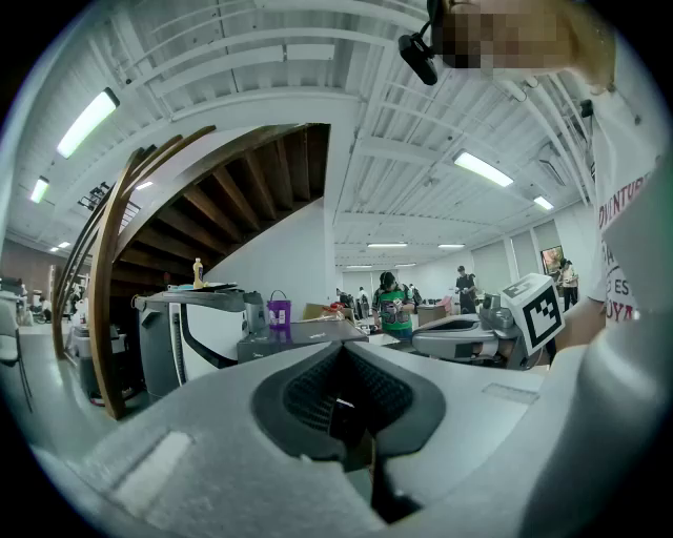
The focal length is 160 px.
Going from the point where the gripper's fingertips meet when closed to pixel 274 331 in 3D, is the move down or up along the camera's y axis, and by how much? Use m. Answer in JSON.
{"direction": "down", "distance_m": 0.336}

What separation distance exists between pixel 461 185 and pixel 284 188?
8.852ft

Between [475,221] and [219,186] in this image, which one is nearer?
[219,186]

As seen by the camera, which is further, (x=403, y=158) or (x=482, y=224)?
(x=482, y=224)

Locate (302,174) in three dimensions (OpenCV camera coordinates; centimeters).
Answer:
(-41.9, -103.8, 167.1)

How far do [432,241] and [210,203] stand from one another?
17.295ft

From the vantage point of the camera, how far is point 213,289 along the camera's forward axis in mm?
857

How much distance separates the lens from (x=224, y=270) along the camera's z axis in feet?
6.154

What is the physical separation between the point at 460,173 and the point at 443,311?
392.2cm

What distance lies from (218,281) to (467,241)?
627.5 cm

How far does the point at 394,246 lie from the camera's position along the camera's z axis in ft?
14.880

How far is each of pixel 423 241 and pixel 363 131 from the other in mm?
4126

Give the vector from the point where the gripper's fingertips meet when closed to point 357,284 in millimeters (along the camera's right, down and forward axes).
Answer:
(649, 655, 5483)

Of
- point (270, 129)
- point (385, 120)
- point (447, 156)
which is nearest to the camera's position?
point (270, 129)

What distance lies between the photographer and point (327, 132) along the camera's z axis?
129.8cm

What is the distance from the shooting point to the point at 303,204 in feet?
7.192

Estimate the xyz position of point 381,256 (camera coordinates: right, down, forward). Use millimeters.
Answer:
(1407, -249, 5132)

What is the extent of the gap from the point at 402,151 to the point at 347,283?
4.529 meters

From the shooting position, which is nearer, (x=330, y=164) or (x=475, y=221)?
(x=330, y=164)

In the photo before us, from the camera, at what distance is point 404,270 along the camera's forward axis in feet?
20.542

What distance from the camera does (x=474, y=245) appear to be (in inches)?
169.23

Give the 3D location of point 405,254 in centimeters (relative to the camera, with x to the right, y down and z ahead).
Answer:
(223.0, -32.1, 506.1)

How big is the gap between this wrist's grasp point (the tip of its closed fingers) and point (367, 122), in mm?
1572

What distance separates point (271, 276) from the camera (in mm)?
2006

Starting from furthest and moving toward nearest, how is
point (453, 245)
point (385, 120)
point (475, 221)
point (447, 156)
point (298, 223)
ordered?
point (453, 245) → point (475, 221) → point (298, 223) → point (447, 156) → point (385, 120)

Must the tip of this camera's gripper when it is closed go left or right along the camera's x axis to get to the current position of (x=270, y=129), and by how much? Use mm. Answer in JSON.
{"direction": "left", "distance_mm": 538}

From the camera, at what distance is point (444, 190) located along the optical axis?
225.7 centimetres
